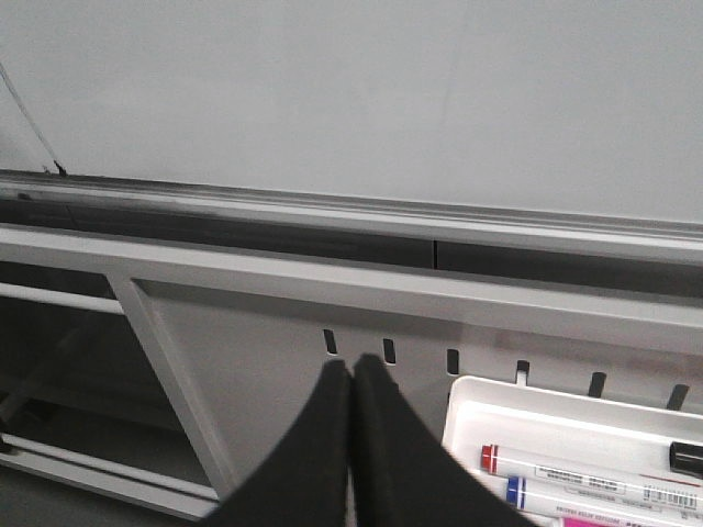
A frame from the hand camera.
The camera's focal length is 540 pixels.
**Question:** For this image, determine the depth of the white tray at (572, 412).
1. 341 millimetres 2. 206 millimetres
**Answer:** 1

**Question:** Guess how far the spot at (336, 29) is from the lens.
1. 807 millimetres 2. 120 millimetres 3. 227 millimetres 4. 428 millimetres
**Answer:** 3

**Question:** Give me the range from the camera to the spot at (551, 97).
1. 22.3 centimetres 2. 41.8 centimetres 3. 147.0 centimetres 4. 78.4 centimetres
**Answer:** 1

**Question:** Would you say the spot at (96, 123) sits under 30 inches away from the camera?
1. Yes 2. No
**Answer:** 1

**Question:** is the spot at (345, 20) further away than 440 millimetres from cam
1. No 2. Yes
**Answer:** 1

